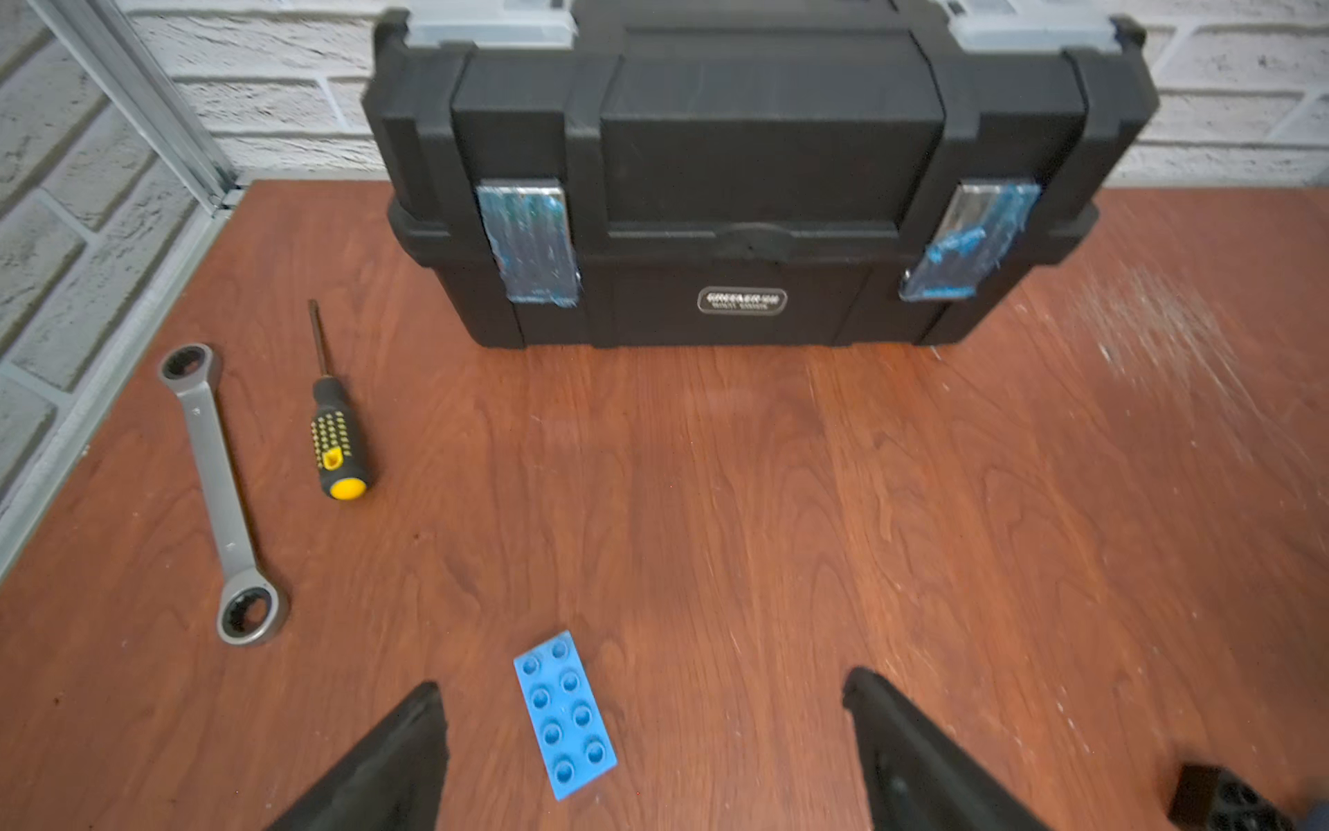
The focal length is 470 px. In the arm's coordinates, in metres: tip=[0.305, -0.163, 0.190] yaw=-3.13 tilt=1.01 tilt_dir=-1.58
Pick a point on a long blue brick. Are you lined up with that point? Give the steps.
Long blue brick: at (565, 715)
Going straight down, the gripper lands at: (647, 706)
Error right in the image ≈ -0.041 m
Error up in the image ≈ -0.004 m
Image right, in the arm's axes = (cos(yaw), sin(yaw)) = (cos(-3.13), sin(-3.13)) = (-1.000, -0.012)
Image up, in the arm's axes = (-sin(yaw), cos(yaw)) = (0.012, -1.000)
Move = error right × image right + error up × image up = -0.041 × (-1.000, -0.012) + (-0.004) × (0.012, -1.000) = (0.041, 0.004) m
Target = tip + move = (0.305, -0.163) + (0.041, 0.004) = (0.346, -0.159) m
Length of the move = √(0.041² + 0.004²) = 0.041 m
Lined up (within 0.02 m)? 0.041 ≥ 0.02, so no
